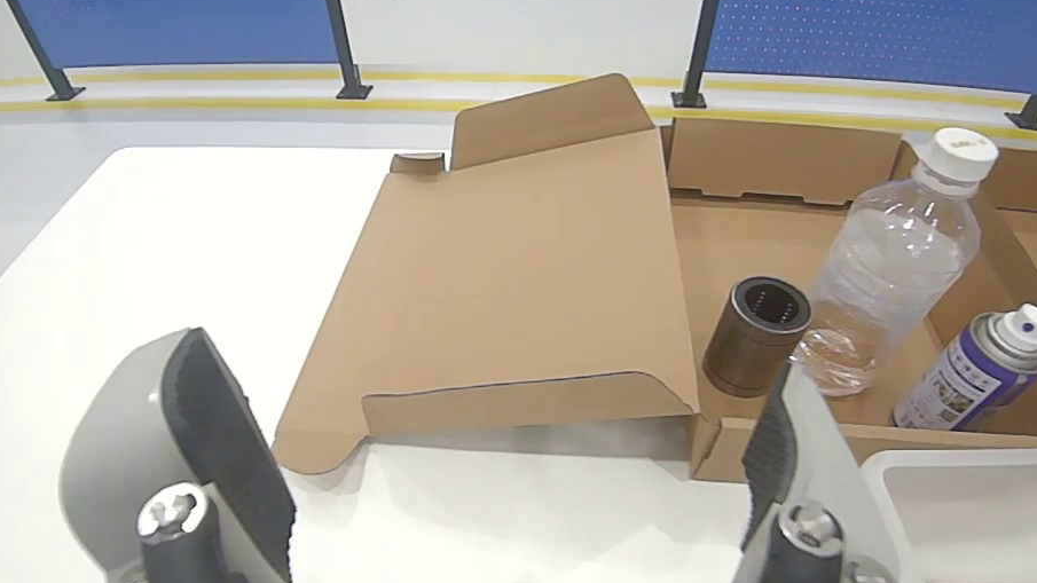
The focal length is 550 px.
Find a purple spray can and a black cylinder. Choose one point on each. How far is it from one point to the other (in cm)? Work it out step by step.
Purple spray can: at (980, 375), depth ≈ 29.0 cm
Black cylinder: at (754, 337), depth ≈ 33.6 cm
Gap in the image plane ≈ 11.0 cm
Depth gap = 33.6 − 29.0 = 4.6 cm
Total distance = √(gap in the image plane² + depth gap²) = √(11.0² + 4.6²) = 11.9 cm
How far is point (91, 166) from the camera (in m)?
2.154
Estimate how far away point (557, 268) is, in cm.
40.5
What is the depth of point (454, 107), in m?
2.325
